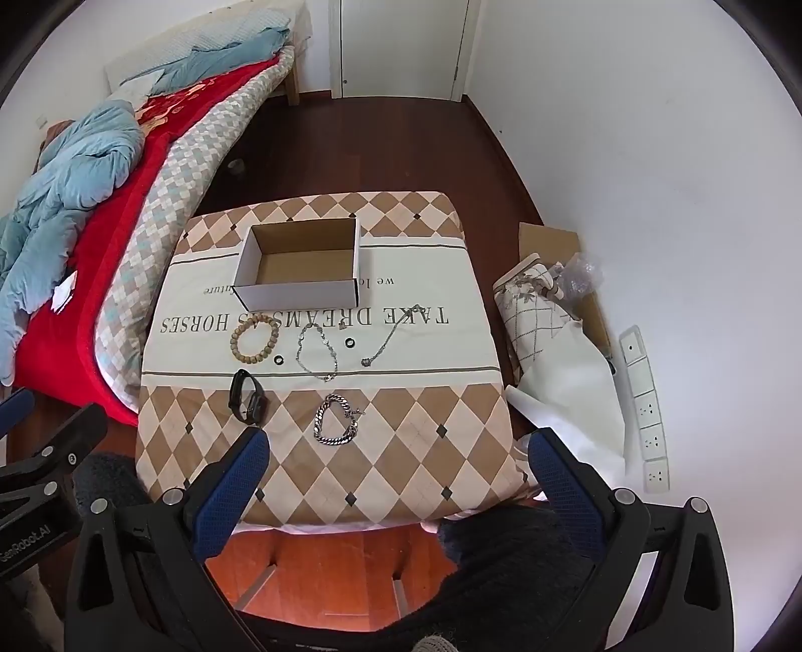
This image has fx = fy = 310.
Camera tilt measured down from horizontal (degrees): 63
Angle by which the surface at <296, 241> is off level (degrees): 86
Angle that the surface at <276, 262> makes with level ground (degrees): 3
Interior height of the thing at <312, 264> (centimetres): 6.6
